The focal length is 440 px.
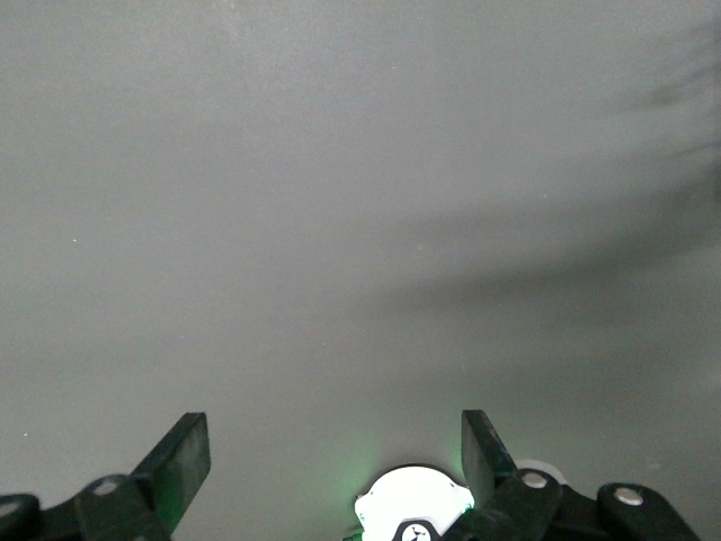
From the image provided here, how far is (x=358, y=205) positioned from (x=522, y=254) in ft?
0.690

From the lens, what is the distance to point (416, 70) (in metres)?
0.471

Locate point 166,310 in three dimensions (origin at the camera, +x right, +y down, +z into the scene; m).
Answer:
(-0.262, 0.046, 0.576)

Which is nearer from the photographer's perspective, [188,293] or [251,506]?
[188,293]

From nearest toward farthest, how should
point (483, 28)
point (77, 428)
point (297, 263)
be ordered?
point (483, 28), point (297, 263), point (77, 428)

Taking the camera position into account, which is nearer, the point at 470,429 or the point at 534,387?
the point at 470,429

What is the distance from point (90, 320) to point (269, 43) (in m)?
0.426

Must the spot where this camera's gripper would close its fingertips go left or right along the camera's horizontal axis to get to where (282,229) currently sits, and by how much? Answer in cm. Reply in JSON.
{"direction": "left", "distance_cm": 9.0}

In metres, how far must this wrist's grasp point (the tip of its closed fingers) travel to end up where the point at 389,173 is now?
0.392

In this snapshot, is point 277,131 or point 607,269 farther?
point 607,269

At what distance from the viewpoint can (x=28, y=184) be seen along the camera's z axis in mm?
523

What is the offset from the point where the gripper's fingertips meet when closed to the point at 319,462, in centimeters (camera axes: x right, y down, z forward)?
(-5.7, 22.1, 49.5)

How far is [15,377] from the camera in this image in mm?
617

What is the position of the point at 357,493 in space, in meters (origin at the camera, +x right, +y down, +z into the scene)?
(-0.010, 0.340, 0.678)

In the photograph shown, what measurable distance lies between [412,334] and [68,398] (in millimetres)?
506

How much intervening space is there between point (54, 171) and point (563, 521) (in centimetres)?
61.7

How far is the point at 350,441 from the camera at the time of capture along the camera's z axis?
2.110 ft

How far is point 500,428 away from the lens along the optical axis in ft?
2.063

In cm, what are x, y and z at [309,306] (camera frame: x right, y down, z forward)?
(-7.1, 4.0, 57.0)

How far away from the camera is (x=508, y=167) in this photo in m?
0.504

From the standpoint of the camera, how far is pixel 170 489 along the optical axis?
12.2 cm

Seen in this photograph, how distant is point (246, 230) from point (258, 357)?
0.179m

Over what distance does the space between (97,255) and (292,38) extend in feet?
1.176

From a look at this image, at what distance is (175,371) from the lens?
608 mm

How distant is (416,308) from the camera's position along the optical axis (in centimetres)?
56.8

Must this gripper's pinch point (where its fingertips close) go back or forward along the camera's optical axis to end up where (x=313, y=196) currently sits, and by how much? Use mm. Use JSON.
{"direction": "forward", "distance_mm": 357}

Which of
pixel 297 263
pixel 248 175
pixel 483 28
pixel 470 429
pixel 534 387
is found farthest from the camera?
pixel 534 387
